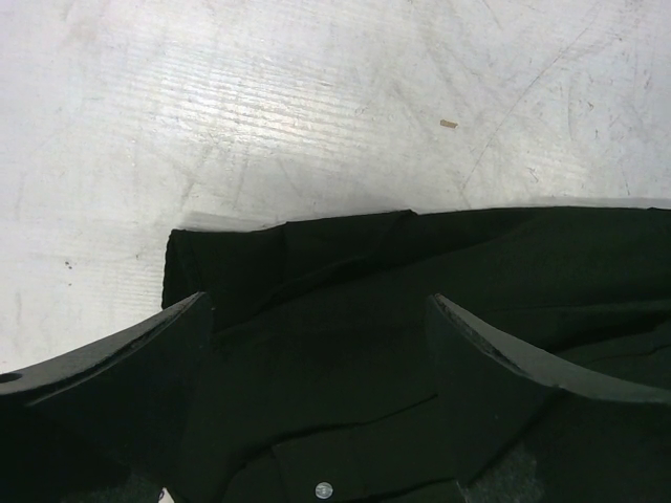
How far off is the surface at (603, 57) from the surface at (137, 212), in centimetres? 28.8 centimetres
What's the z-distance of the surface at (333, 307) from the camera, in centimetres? 25.2 centimetres
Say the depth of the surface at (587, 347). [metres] 0.275 metres
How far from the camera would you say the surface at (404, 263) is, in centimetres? 24.8 centimetres
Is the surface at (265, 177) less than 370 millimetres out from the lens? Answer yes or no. Yes
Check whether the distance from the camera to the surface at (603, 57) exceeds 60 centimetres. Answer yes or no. No
